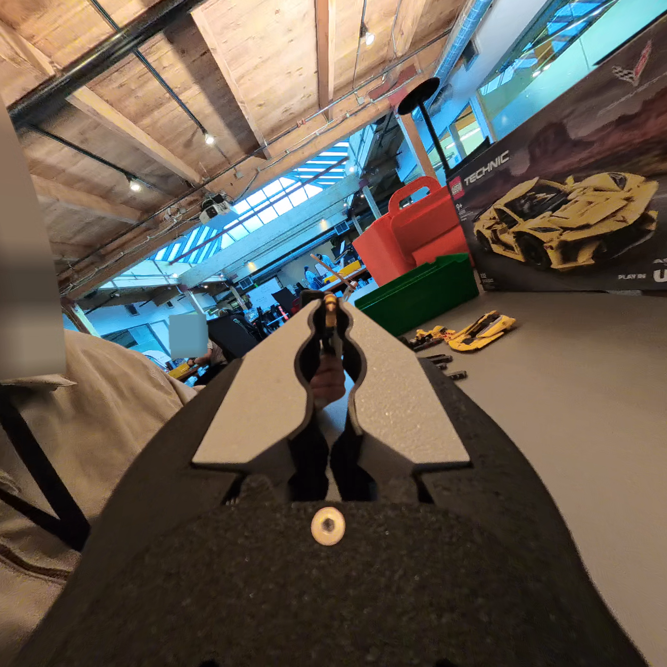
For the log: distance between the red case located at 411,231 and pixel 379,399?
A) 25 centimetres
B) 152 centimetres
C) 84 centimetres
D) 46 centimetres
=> C)
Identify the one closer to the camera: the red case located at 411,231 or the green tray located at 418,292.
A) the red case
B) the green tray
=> B)
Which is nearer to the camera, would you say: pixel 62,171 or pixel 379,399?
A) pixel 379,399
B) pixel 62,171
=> A)
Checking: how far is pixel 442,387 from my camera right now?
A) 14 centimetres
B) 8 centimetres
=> B)
